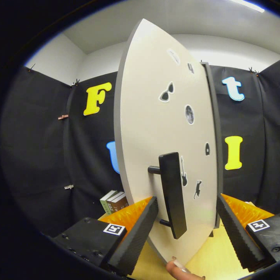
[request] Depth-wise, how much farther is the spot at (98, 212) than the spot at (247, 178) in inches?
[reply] 12.1 inches
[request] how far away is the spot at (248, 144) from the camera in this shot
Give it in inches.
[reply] 30.8 inches
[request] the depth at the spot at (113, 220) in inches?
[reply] 3.7 inches
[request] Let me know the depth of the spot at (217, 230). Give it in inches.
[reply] 16.8 inches
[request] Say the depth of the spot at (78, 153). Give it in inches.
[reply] 43.8 inches
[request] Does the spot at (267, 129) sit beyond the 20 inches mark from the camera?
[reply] yes
